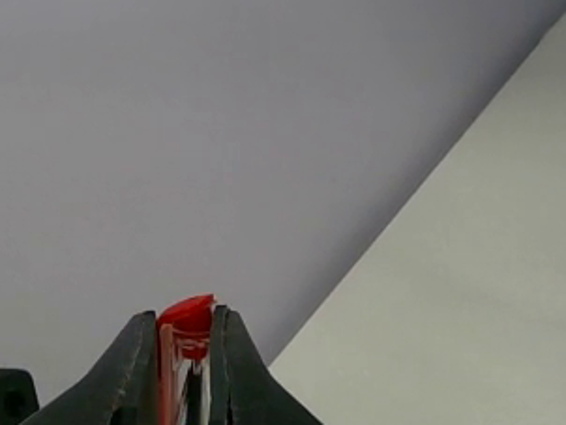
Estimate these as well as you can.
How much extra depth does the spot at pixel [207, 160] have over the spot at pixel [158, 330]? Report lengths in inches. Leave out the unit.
19.6
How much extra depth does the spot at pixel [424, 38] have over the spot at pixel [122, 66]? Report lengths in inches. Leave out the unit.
4.5
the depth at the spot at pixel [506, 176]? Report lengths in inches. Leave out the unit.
24.5
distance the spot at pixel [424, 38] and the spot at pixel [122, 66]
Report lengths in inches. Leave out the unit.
11.3
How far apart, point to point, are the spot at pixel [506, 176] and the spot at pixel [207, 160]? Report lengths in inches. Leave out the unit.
9.7
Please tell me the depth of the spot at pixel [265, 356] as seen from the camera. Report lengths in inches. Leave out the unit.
27.0
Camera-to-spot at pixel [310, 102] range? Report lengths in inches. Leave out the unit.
26.3
